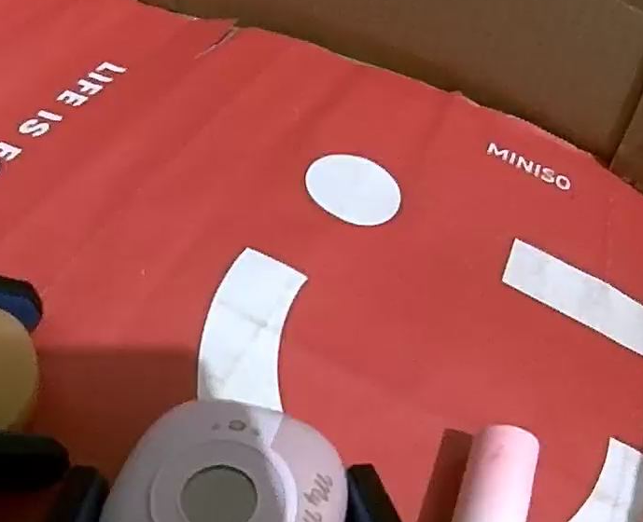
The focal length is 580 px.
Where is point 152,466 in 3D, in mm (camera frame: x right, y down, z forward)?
(-31, 39, 99)

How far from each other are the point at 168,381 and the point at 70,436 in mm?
28

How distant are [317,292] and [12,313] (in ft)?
0.27

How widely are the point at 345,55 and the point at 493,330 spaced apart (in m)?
0.14

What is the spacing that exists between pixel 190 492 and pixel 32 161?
142 millimetres

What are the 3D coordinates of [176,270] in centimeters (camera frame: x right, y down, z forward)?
(-4.1, 0.3, 15.8)

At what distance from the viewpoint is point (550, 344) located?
161mm

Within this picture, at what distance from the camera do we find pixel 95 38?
0.784ft

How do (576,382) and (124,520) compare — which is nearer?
(124,520)

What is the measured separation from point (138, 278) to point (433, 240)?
0.300 ft

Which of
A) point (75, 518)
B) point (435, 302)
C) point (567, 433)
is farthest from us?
point (435, 302)

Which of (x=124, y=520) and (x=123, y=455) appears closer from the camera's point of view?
(x=124, y=520)

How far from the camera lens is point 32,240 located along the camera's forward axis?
6.28 inches

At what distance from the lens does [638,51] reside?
17.9 cm

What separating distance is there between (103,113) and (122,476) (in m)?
0.15

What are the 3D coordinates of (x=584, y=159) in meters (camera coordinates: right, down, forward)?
(0.109, -0.043, 0.215)

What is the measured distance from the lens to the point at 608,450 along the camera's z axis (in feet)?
0.46

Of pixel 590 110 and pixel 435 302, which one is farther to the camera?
pixel 590 110

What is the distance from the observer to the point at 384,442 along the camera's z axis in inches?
5.28

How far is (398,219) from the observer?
183 mm

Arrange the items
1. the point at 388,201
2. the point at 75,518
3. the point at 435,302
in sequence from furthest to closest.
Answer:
the point at 388,201, the point at 435,302, the point at 75,518

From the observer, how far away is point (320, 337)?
5.91 inches

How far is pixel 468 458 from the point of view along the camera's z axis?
4.85 inches
